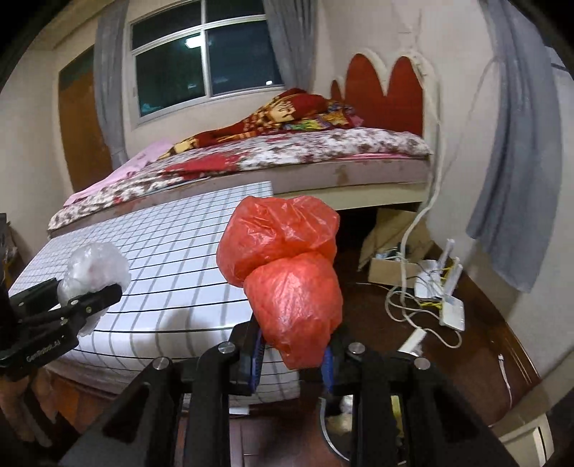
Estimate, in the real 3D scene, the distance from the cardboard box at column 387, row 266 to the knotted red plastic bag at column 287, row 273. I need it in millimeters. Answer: about 780 mm
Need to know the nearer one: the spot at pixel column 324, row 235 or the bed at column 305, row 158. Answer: the spot at pixel column 324, row 235
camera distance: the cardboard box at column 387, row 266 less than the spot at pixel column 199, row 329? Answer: nope
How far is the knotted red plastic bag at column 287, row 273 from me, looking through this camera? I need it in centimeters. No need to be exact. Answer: about 9 cm
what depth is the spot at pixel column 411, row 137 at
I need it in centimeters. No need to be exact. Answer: about 71 cm
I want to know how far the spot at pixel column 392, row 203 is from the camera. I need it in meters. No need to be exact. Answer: about 0.85 m
